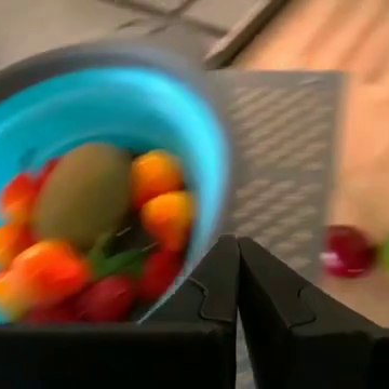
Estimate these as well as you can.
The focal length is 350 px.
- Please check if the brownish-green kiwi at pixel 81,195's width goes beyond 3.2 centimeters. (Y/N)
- Y.
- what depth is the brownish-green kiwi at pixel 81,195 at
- 19.3 centimeters.
